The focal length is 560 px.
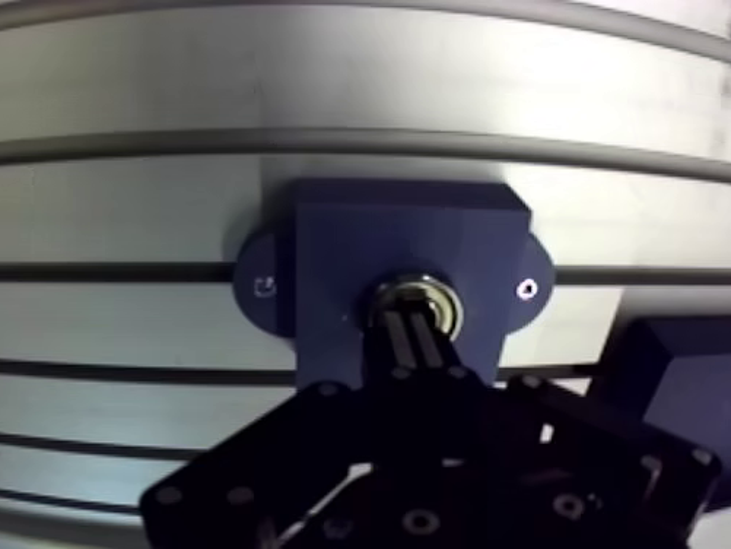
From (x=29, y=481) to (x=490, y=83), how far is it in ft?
0.967

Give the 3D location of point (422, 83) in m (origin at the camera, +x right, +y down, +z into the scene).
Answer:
(0.019, -0.061, 0.174)

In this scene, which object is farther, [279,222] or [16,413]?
[16,413]

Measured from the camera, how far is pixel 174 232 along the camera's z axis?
191mm

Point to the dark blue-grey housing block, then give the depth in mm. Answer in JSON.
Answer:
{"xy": [403, 227], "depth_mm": 172}

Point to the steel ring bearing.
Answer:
(435, 289)

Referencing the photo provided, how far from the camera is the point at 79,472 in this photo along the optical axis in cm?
24.9

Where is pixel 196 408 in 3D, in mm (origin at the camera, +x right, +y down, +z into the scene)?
(-73, 59, 232)

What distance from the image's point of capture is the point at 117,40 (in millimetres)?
155

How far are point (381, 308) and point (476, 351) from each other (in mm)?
43

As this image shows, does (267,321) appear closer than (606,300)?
Yes

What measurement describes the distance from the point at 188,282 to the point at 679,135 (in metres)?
0.198

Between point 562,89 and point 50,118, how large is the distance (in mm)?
176

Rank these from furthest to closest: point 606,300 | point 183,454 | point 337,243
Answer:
point 183,454 → point 606,300 → point 337,243

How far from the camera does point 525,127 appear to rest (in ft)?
0.604

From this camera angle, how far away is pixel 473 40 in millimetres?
168

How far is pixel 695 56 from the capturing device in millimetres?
175

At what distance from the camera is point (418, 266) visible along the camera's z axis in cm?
17.8

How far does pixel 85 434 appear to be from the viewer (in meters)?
0.235
